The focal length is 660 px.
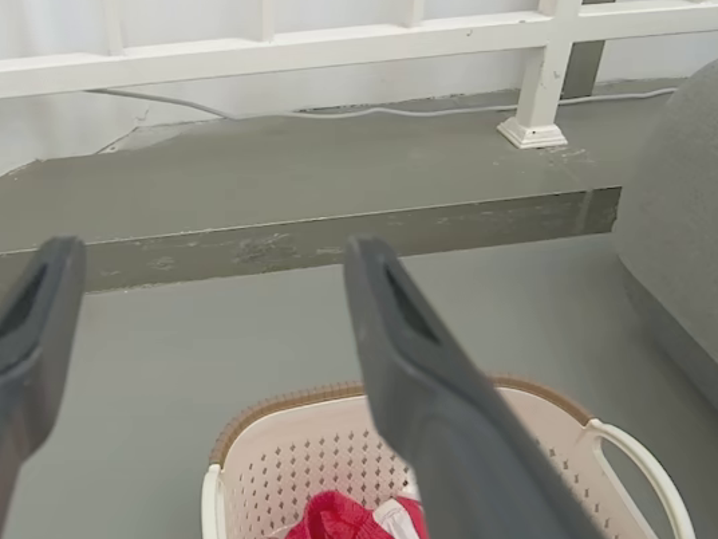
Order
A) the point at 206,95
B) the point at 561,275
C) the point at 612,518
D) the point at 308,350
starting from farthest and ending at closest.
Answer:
the point at 206,95 → the point at 561,275 → the point at 308,350 → the point at 612,518

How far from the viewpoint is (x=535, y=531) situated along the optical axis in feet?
0.239

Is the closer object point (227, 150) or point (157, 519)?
point (157, 519)

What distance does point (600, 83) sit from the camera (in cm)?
121.0

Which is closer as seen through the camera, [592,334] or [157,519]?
[157,519]

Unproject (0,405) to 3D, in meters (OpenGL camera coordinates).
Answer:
(-0.042, -0.017, -0.072)

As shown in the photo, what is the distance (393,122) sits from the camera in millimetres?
1060

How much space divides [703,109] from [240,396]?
0.501 m

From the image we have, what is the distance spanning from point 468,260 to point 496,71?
439 millimetres

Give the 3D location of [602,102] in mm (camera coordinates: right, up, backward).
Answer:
(377, 268, -1143)

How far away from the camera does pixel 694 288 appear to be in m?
0.652

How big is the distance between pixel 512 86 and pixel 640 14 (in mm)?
270

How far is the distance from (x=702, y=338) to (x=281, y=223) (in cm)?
43.3

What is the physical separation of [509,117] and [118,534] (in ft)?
2.743

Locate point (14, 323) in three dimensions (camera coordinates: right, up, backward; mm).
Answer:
(-47, -8, -84)

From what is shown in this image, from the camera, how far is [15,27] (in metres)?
0.804

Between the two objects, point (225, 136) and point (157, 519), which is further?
point (225, 136)

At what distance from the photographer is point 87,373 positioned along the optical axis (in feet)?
2.249

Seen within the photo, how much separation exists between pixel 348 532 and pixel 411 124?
69.2cm

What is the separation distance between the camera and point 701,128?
0.639 m

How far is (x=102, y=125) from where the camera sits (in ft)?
3.212

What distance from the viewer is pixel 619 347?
2.590 ft

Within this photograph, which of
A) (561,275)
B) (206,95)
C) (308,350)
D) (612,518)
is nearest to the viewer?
(612,518)
